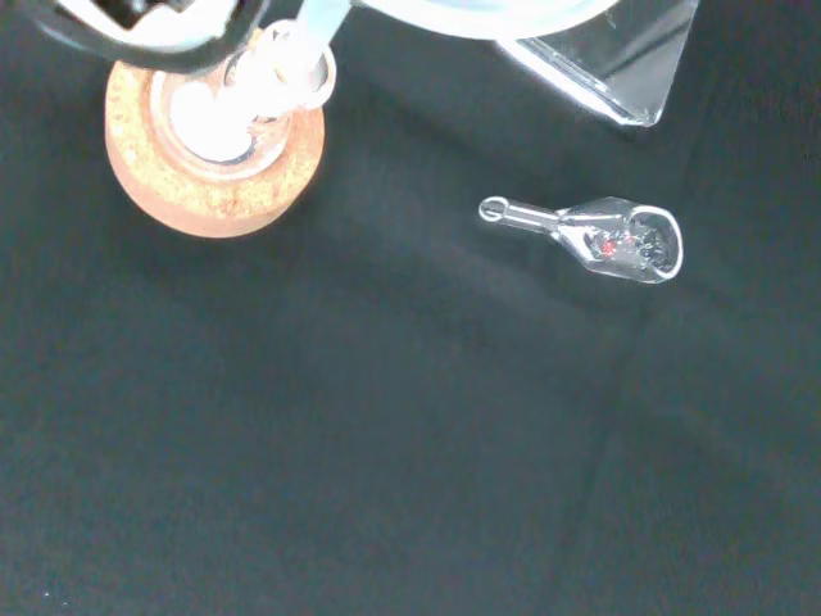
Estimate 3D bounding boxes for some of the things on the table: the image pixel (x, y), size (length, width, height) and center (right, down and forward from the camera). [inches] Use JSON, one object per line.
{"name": "round cork stand", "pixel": [190, 204], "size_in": [3.0, 2.0, 1.2], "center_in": [-3.0, -2.1, 11.8]}
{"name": "clear glass bottle", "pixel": [611, 236], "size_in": [4.1, 1.3, 1.1], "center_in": [3.2, -1.4, 14.4]}

